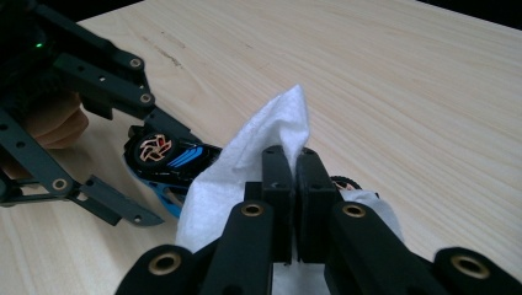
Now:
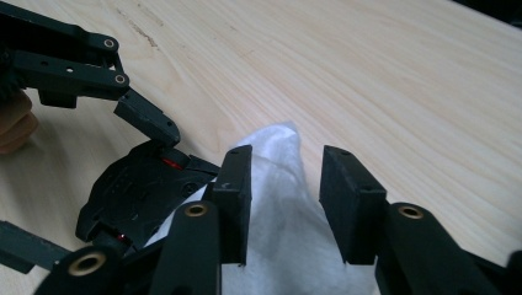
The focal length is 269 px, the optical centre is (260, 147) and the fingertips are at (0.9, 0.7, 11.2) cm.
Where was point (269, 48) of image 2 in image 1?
[283, 61]
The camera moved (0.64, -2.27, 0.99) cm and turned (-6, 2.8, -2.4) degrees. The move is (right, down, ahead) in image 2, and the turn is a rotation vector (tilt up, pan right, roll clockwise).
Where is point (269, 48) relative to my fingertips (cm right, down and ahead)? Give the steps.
In image 1: (283, 61)
Lens distortion: small
Corrected for the turn = (283, 61) rotated by (6, -2.8, 2.4) degrees = (275, 30)
Shift in y = 30 - 48 = -18 px
Pixels from centre = 30 - 147 = -117 px
Depth = (focal length · move down - pixels from centre · move ahead) / shift = (269 · (-2.27) - (-117) · 0.99) / (-18) = (-610.63 - (-115.83)) / (-18) = -494.8 / (-18) = 27.5 cm
Right of the camera = (x - centre x) · depth / focal length = (269 - 260) · 27.5 / 269 = 0.9 cm
Down from the camera = (y - centre y) · depth / focal length = (48 - 147) · 27.5 / 269 = -10.1 cm
From the fingertips = (right, down, depth) - fingertips = (0.9, -10.1, 27.5) - (0.9, 0.7, 11.2) = (0.0, -10.8, 16.3) cm
Is that point where the fingertips would close? no
